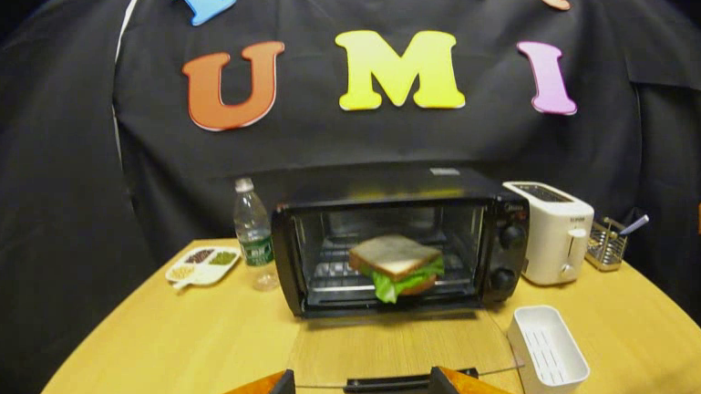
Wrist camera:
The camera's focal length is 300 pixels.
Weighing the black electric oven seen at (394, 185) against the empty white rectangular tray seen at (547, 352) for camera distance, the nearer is the empty white rectangular tray.
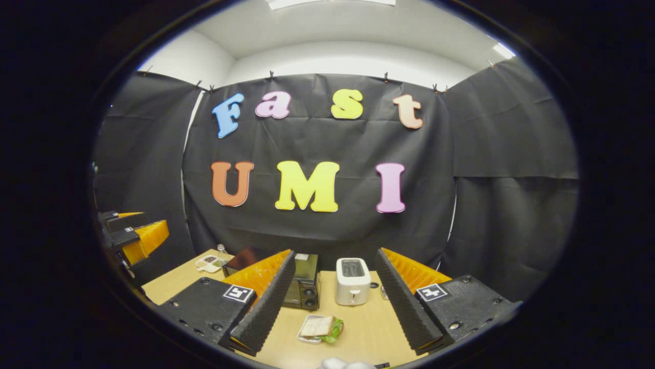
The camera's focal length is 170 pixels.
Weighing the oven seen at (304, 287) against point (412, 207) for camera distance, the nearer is the oven seen at (304, 287).
